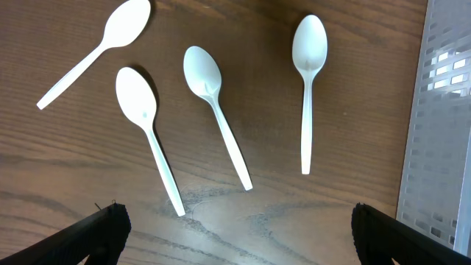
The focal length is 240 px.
left or right from the jaws to the white handle at 163,165:
Left
fingertip plane to the white utensil at 128,18:
21.0 centimeters
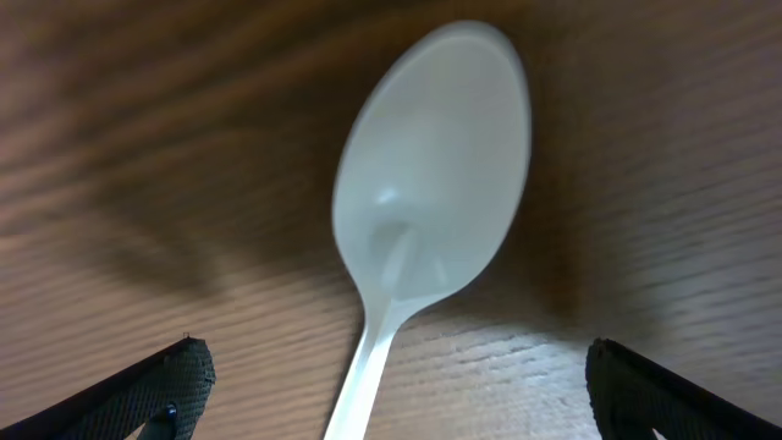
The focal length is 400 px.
left or right from the jaws to the white handle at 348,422:
Left
fingertip plane to the white handle:
1.2 centimeters
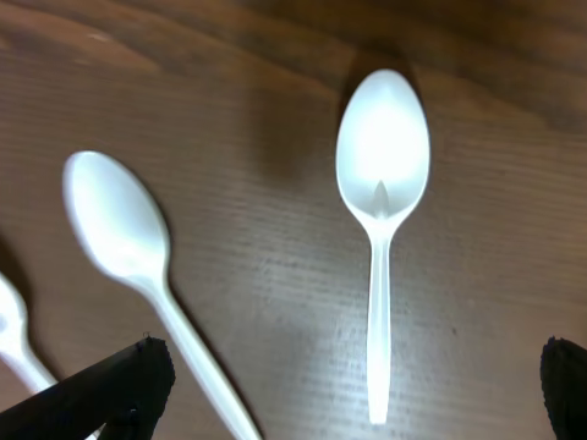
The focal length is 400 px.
left or right from the jaws to the white handle at 379,340:
Right
fingertip plane to the white handle at 379,340:
7.6 centimeters
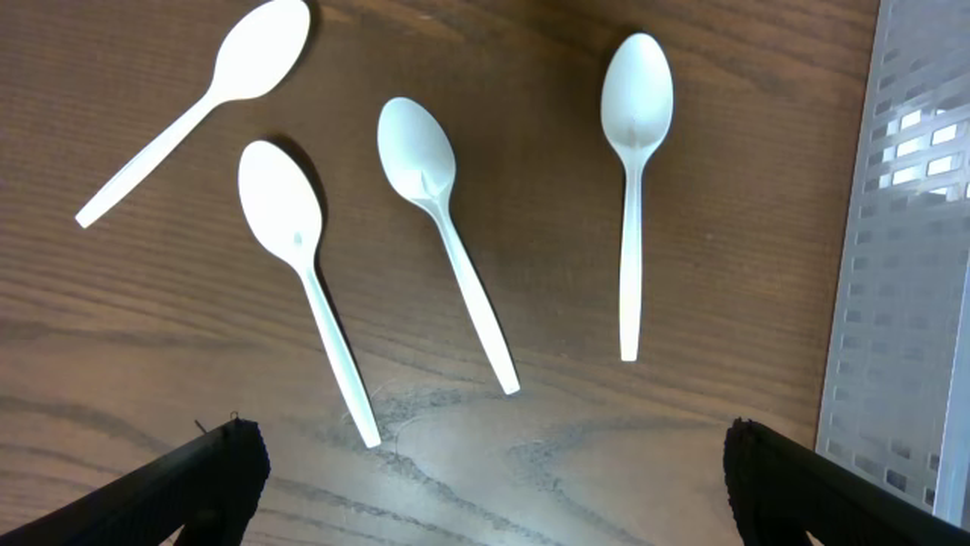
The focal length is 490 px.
left or right from the jaws to the white plastic spoon at 638,85:
Right
fingertip plane to the white utensil at 264,43:
21.0 centimeters
